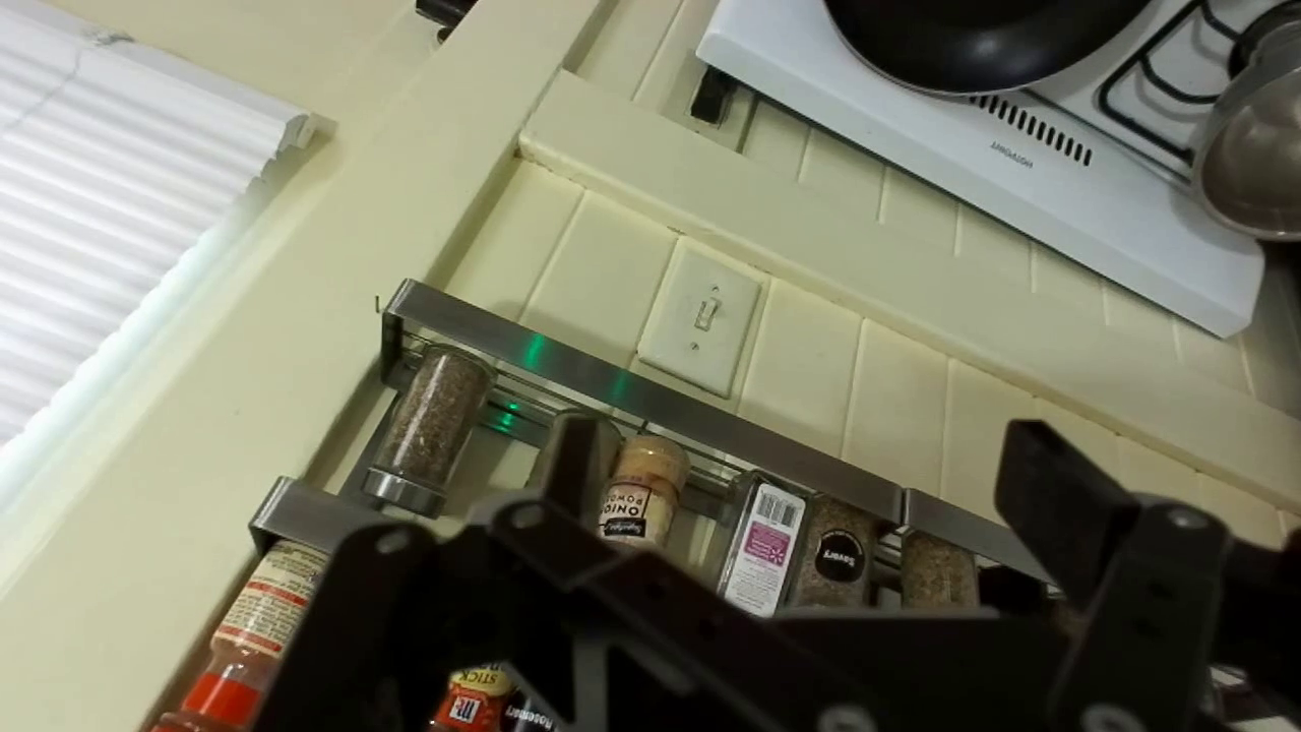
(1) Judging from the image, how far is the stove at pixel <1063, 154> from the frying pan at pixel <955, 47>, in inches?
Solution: 6.5 inches
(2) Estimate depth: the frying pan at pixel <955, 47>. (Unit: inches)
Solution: 25.1 inches
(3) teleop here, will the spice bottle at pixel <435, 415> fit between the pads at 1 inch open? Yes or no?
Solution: no
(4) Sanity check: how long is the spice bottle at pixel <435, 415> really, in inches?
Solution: 3.7 inches
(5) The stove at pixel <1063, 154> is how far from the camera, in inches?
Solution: 27.9 inches
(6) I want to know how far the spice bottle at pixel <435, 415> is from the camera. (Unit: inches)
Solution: 15.9 inches
